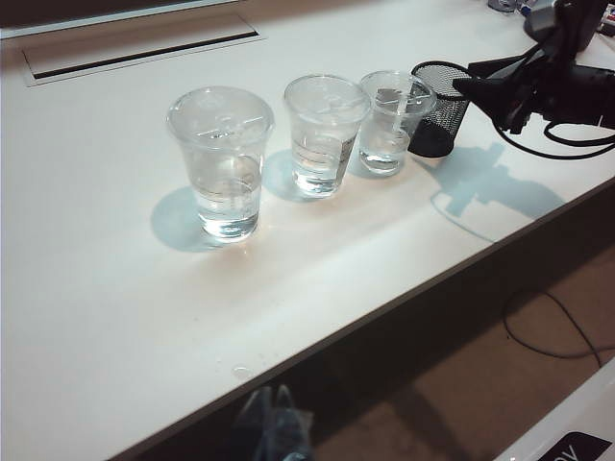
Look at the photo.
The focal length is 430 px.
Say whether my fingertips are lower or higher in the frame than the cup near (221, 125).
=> lower
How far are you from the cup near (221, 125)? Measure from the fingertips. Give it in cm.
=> 33.4
